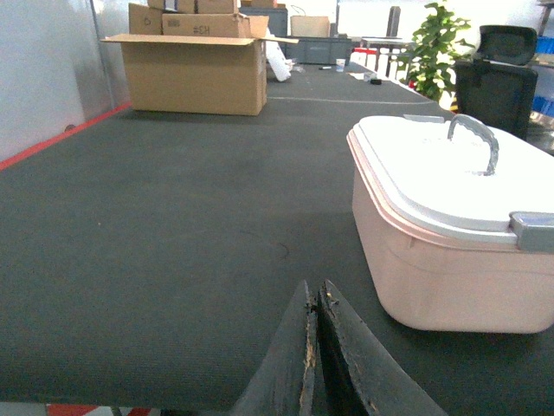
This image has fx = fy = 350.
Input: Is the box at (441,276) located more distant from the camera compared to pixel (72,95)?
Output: No
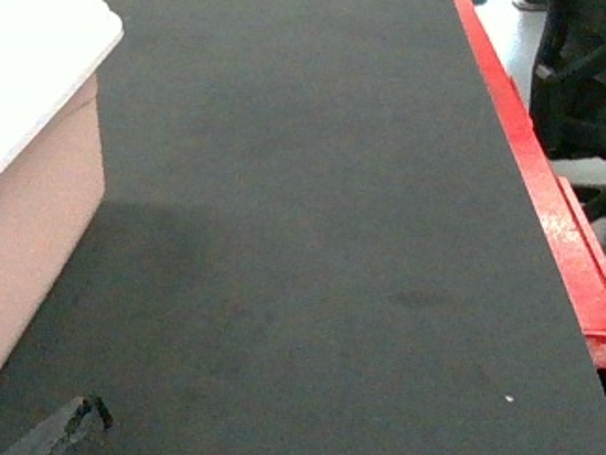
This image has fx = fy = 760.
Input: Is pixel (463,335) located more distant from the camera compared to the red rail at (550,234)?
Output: No
